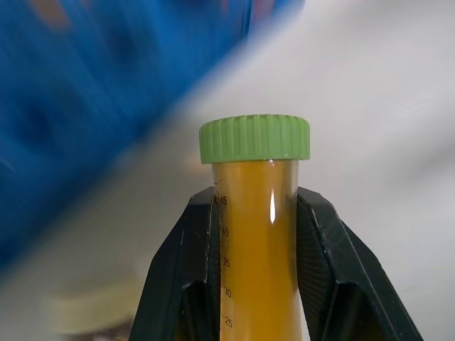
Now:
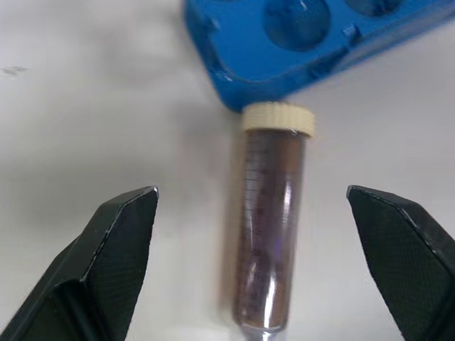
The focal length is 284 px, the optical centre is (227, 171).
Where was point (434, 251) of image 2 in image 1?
on the gripper
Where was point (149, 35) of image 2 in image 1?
out of view
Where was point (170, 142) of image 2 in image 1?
out of view
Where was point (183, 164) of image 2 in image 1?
out of view
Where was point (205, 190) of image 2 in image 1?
out of view
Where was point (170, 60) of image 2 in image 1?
out of view
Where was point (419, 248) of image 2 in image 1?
on the gripper
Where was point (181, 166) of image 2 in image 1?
out of view
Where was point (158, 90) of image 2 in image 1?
out of view
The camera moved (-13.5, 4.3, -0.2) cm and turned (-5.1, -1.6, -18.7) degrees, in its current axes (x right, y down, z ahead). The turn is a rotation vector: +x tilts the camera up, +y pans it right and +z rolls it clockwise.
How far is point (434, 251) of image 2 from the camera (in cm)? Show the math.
Same point in image 1: it moves with the camera, so can't triangulate
Depth by eye ≈ 6.0 cm
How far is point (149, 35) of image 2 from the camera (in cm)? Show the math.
Same point in image 1: out of view, so can't triangulate
Depth by eye ≈ 16.1 cm
